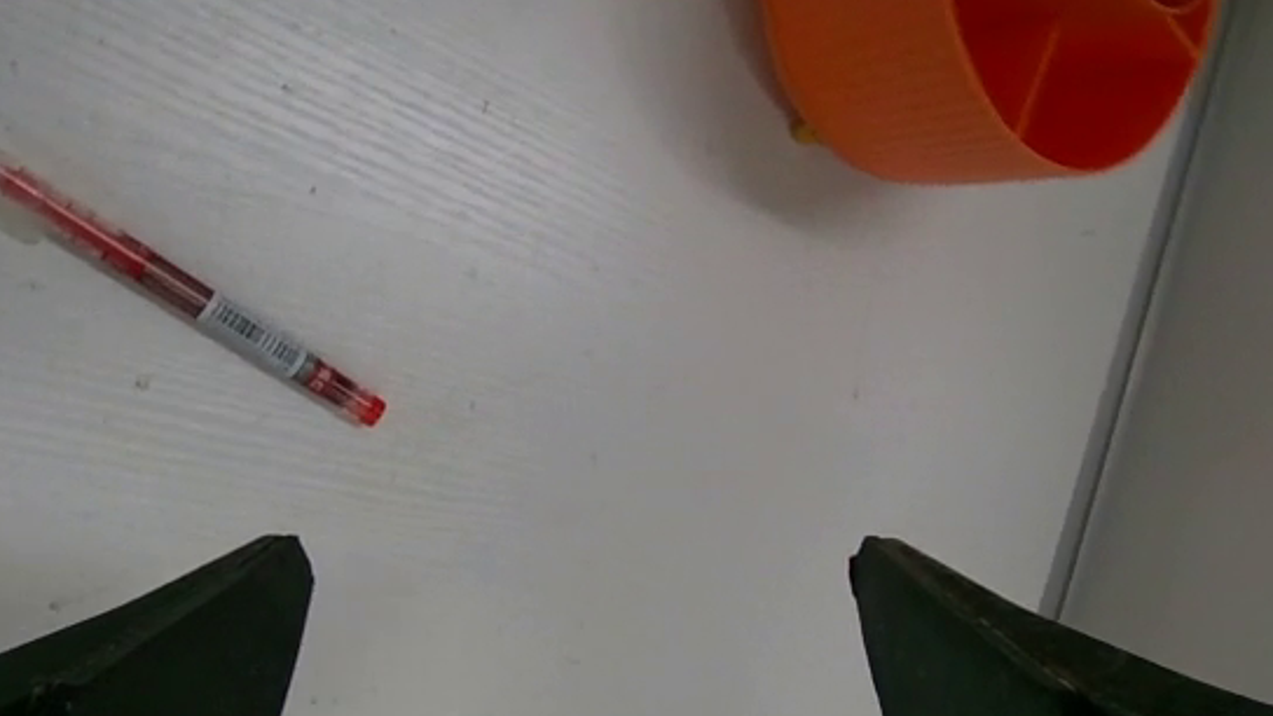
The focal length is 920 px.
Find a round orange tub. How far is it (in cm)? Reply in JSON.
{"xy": [902, 64], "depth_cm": 27.2}
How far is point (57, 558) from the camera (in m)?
0.242
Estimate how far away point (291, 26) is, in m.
0.250
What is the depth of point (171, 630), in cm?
10.1
